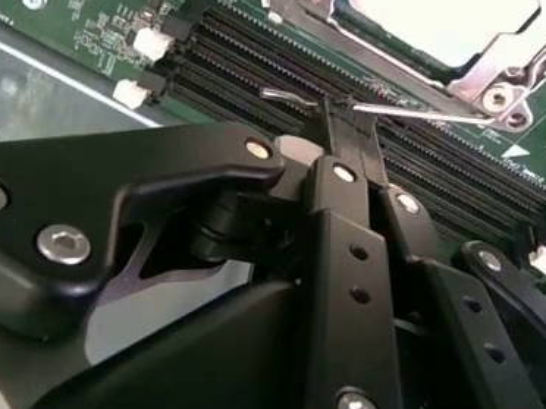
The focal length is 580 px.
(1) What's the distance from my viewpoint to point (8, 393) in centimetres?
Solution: 6.7 centimetres
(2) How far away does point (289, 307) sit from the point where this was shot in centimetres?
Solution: 8.8 centimetres
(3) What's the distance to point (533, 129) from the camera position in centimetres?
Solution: 17.6 centimetres
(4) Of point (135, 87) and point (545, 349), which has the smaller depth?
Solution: point (545, 349)
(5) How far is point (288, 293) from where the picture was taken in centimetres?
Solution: 9.1 centimetres
